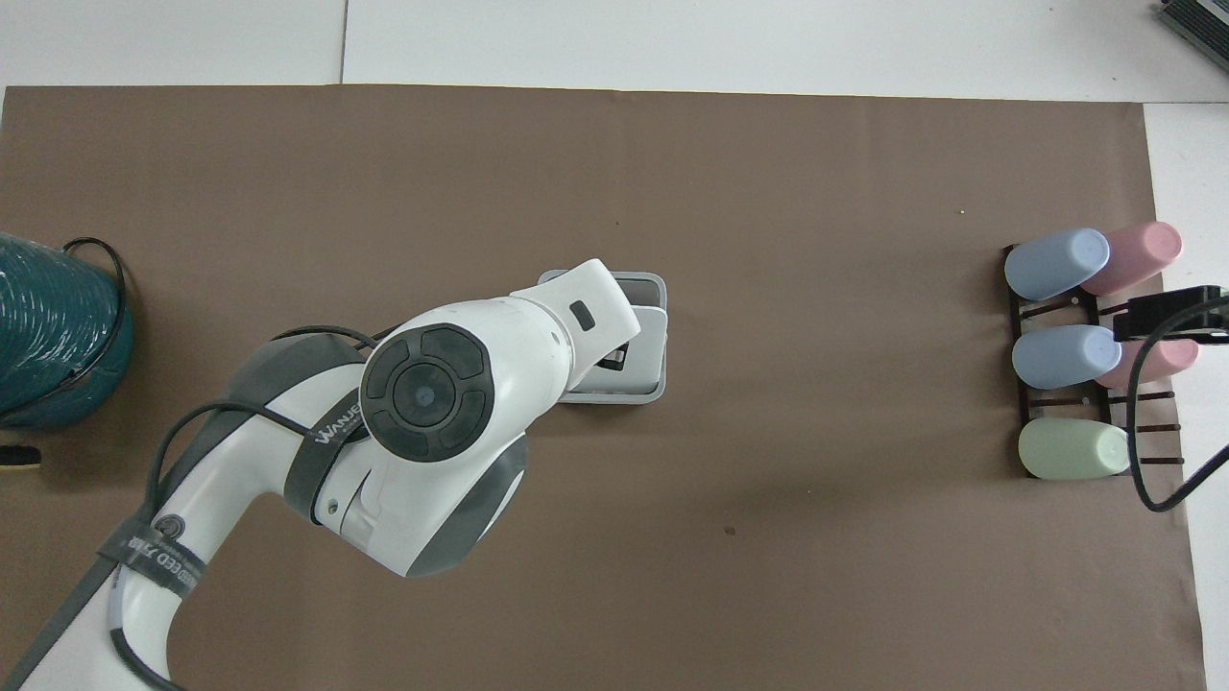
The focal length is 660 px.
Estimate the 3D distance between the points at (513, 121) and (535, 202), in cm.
12.5
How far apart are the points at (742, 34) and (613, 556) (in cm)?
75.0
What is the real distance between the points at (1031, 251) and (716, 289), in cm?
39.3
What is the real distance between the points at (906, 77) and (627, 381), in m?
0.617
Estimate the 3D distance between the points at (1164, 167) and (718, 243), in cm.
63.8
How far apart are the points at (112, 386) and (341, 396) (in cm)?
66.3
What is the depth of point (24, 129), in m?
0.926
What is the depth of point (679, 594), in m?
0.839
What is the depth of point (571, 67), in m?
0.937
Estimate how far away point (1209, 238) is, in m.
0.903
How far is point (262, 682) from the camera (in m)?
0.808
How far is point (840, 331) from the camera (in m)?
0.888
